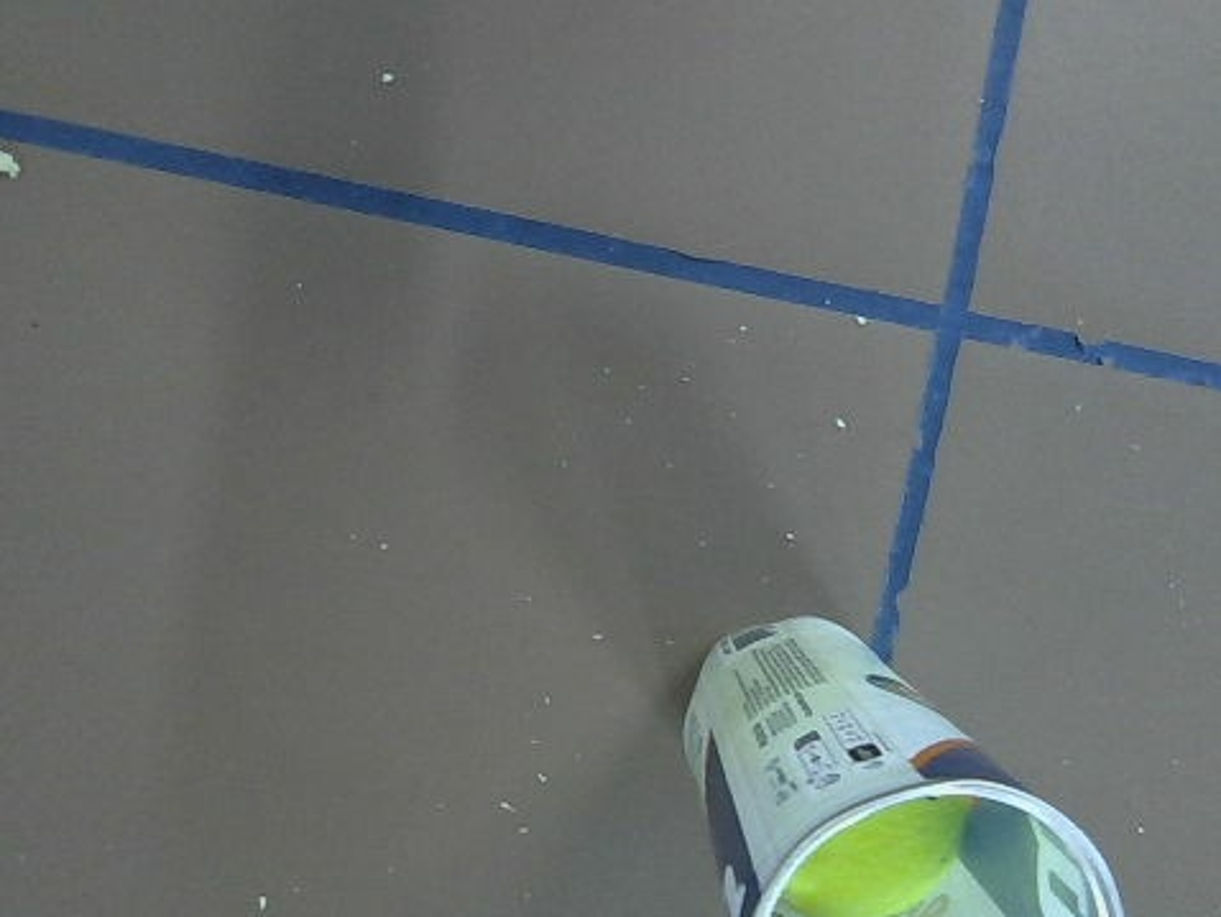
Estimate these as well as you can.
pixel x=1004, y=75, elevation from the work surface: 0.0 cm.
